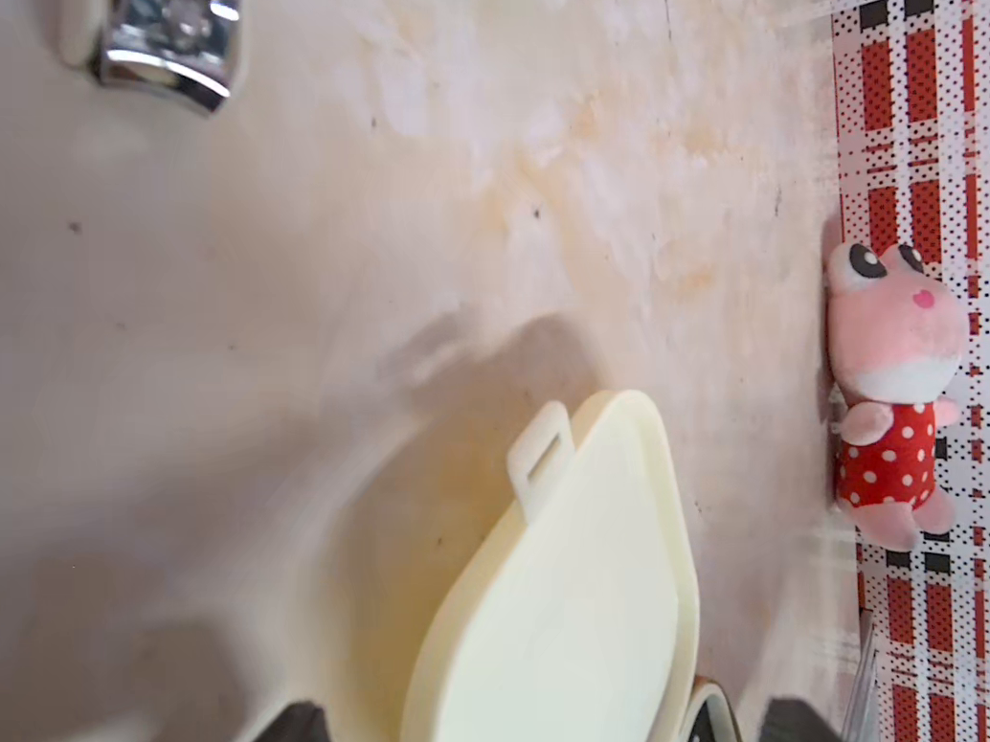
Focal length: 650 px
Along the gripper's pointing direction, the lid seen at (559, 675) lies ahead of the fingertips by 3.7 centimeters.
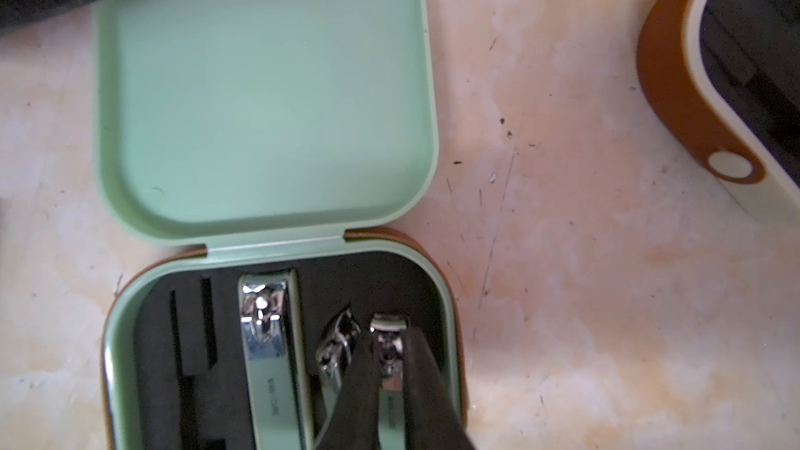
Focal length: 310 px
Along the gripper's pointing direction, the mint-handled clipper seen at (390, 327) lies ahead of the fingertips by 1.2 centimeters.
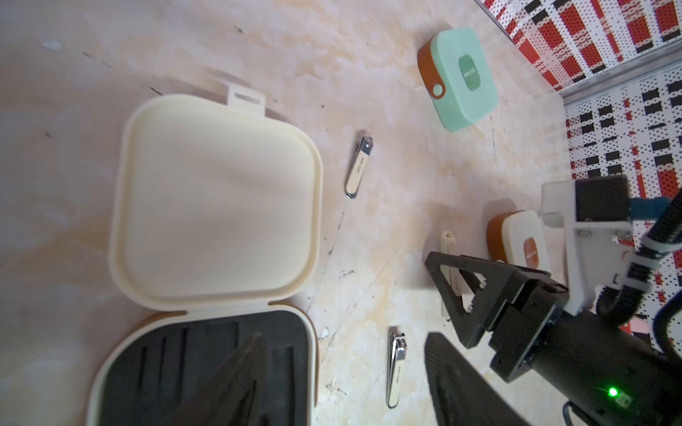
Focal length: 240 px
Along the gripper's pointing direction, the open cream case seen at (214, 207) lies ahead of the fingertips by 7.2 centimeters.
